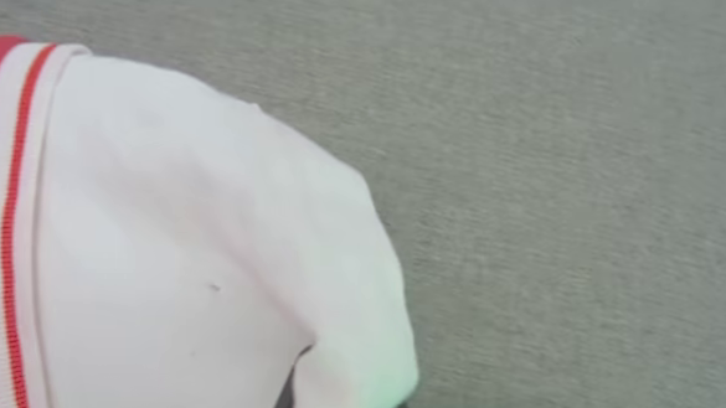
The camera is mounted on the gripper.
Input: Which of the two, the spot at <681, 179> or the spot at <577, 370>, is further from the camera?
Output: The spot at <681, 179>
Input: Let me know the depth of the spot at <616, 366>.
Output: 0.191m
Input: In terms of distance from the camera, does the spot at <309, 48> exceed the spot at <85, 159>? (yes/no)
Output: Yes
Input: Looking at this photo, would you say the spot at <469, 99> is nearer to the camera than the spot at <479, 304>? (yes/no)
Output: No
